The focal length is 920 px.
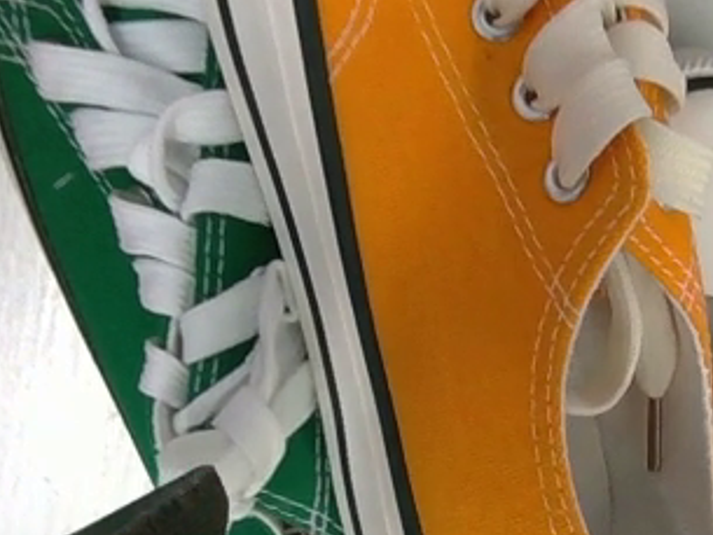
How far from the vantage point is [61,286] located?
0.23 metres

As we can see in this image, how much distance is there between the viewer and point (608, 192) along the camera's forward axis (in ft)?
0.51

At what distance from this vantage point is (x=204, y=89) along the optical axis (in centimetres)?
19.7

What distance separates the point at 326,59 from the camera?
0.17 meters

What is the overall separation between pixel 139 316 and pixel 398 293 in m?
0.06

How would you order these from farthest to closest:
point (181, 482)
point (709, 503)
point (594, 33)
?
point (709, 503)
point (594, 33)
point (181, 482)

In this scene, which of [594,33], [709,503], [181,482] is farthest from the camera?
[709,503]

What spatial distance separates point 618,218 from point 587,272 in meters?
0.01

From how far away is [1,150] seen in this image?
0.757ft

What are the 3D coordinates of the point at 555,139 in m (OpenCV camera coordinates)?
(0.035, -0.022, 0.159)

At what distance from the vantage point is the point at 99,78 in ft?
0.65

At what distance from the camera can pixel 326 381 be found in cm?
19.2

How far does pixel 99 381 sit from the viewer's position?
0.853 ft

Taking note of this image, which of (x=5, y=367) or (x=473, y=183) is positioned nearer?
(x=473, y=183)

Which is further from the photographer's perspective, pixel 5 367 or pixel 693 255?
pixel 5 367

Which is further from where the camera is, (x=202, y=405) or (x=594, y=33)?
(x=202, y=405)

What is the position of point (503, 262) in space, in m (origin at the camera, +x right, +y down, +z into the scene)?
(0.027, -0.001, 0.167)

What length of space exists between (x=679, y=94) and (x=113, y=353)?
135mm

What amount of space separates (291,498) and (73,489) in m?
0.09

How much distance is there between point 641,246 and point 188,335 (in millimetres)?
92

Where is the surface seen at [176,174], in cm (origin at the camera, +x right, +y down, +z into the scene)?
(-3.6, -1.8, 19.6)

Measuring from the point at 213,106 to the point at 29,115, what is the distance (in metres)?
0.05

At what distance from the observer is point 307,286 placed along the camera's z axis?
0.19 meters
